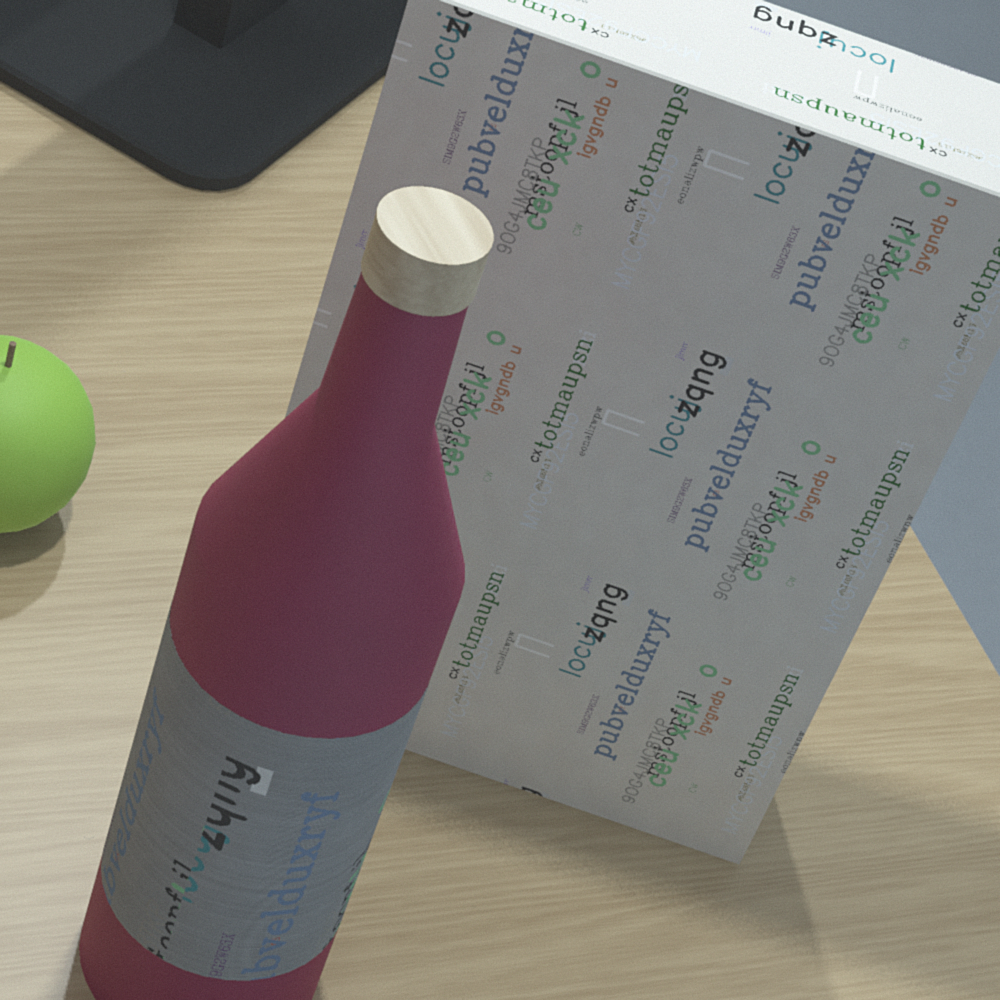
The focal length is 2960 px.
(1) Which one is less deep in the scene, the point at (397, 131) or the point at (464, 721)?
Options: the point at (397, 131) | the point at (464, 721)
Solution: the point at (397, 131)
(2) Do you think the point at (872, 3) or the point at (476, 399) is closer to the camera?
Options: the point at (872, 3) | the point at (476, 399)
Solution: the point at (476, 399)
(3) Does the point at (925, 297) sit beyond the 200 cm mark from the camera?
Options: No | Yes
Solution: No
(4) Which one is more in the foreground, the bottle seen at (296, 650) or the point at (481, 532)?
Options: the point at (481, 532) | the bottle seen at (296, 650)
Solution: the bottle seen at (296, 650)
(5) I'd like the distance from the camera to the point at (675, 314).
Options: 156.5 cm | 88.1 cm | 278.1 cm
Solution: 88.1 cm
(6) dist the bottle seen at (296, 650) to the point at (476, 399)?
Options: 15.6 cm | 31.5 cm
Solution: 15.6 cm
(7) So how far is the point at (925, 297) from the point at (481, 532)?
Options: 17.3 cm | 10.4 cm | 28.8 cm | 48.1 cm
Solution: 17.3 cm
